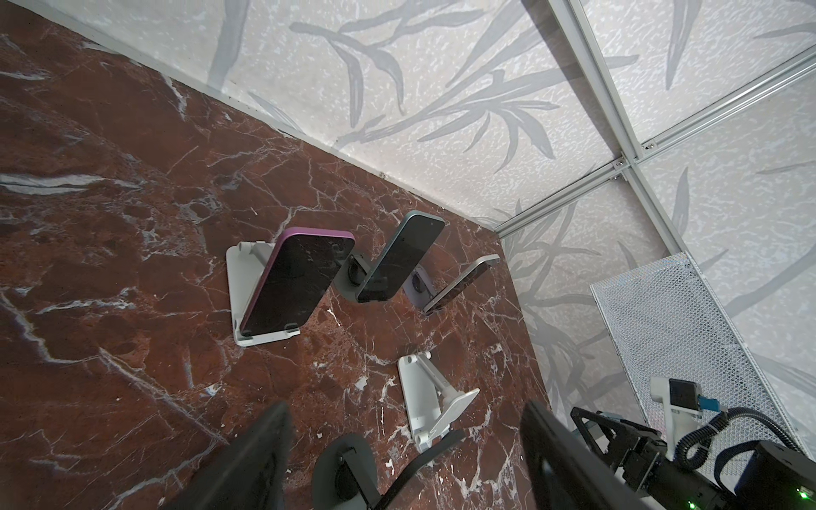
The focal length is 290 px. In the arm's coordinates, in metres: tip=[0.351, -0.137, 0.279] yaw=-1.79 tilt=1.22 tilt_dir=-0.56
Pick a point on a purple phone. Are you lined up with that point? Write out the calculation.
Purple phone: at (310, 253)
Spot straight below the gripper: (204, 456)
Error right in the picture: about 0.005 m
Error up in the picture: about 0.134 m
Picture right, in the arm's axes = (cos(yaw), sin(yaw)) = (cos(-1.79), sin(-1.79)) = (-0.217, -0.976)
Picture up, in the arm's axes = (-sin(yaw), cos(yaw)) = (0.976, -0.217)
Move = error right * picture right + error up * picture up = 0.005 * (-0.217, -0.976) + 0.134 * (0.976, -0.217) = (0.130, -0.034) m
Target = tip + move = (0.351, -0.137) + (0.130, -0.034) = (0.481, -0.171) m
Distance to move = sqrt(0.130^2 + (-0.034)^2) = 0.134 m
Lined up (within 0.02 m)? 0.134 >= 0.02, so no
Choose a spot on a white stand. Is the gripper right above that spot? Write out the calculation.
White stand: at (247, 257)
Spot straight below the gripper: (204, 456)
Error right in the picture: about -0.022 m (measured in the arm's xy plane; from this camera angle, the point appears right of the landing spot)
Error up in the picture: about 0.184 m
Picture right, in the arm's axes = (cos(yaw), sin(yaw)) = (cos(-1.79), sin(-1.79)) = (-0.217, -0.976)
Picture up, in the arm's axes = (-sin(yaw), cos(yaw)) = (0.976, -0.217)
Move = error right * picture right + error up * picture up = -0.022 * (-0.217, -0.976) + 0.184 * (0.976, -0.217) = (0.184, -0.018) m
Target = tip + move = (0.351, -0.137) + (0.184, -0.018) = (0.535, -0.155) m
Distance to move = sqrt(0.184^2 + (-0.018)^2) = 0.185 m
Lined up (within 0.02 m)? 0.185 >= 0.02, so no
